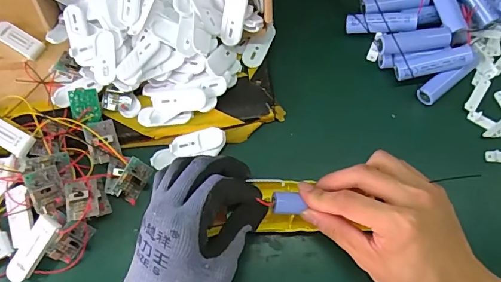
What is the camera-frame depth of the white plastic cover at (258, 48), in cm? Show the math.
Opposite edges: (270, 23), (249, 67)
Actual size parallel to the image plane ≈ 4.6 cm
Size in pixels = sqrt((270 - 249)^2 + (67 - 23)^2) = 49 px
Focal length ≈ 410 px
Distance from the camera = focal length * actual size / size in pixels = 410 * 4.6 / 49 = 38.5 cm
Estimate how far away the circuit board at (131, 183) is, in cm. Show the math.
Opposite edges: (139, 158), (116, 196)
Actual size parallel to the image plane ≈ 3.9 cm
Size in pixels = sqrt((139 - 116)^2 + (196 - 158)^2) = 44 px
Distance from the camera = focal length * actual size / size in pixels = 410 * 3.9 / 44 = 36.3 cm
